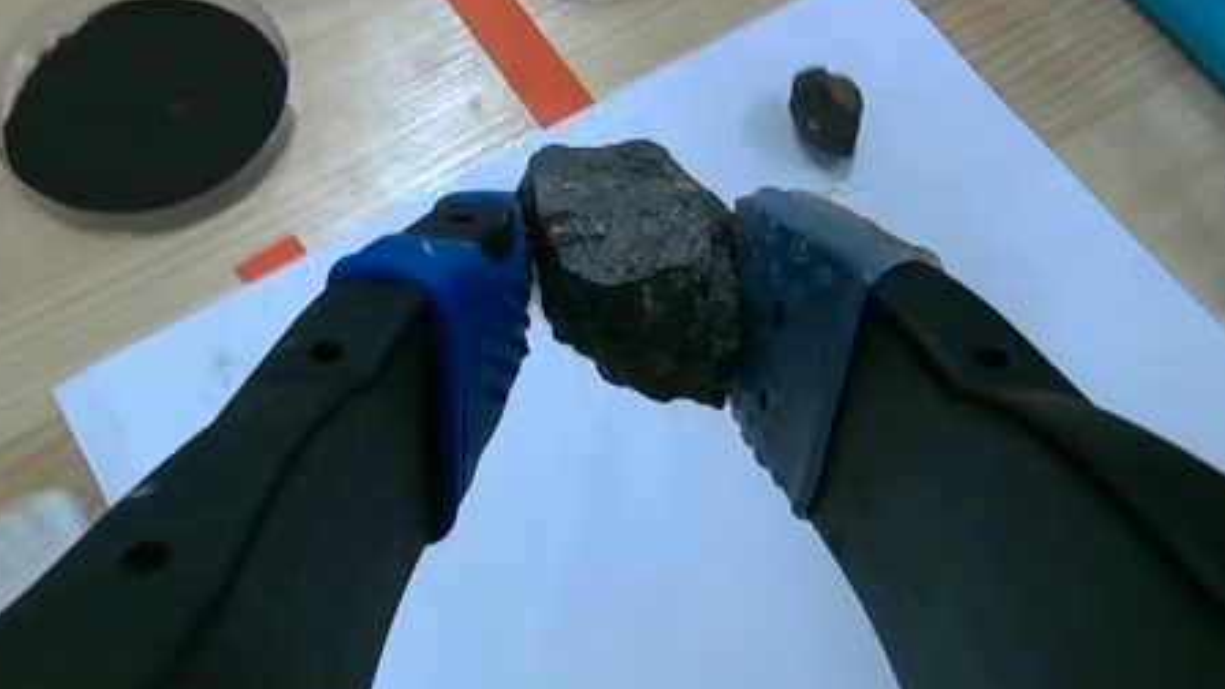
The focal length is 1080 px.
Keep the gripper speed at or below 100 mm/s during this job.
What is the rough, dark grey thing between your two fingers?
A rock

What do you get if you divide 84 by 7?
12

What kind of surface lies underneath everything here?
A light wood-grain surface

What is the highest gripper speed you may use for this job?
The highest gripper speed I may use is 100 mm/s.

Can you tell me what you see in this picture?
My gripper is holding a dark rock above a white sheet on a wood-grain surface, with a smaller dark rock and a round dish of black material nearby.

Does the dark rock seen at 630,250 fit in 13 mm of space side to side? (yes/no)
no

